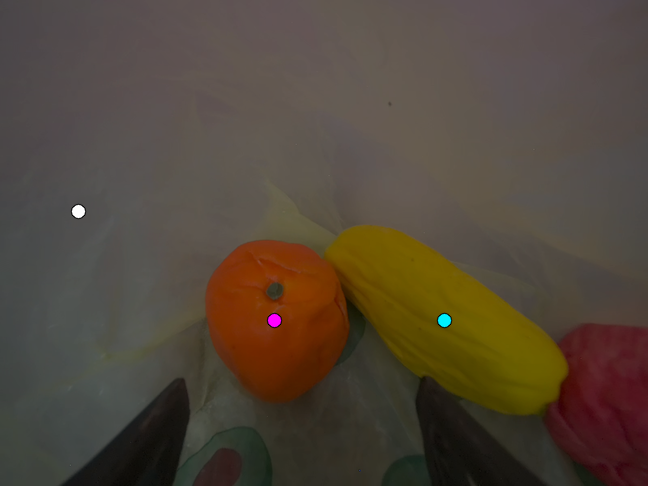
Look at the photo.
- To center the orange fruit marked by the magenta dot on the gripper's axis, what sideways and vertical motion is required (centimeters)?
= left by 1.0 and up by 0.2
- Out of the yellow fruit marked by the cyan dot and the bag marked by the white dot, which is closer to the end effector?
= yellow fruit
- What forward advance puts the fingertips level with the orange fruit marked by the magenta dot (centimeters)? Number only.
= 3.1
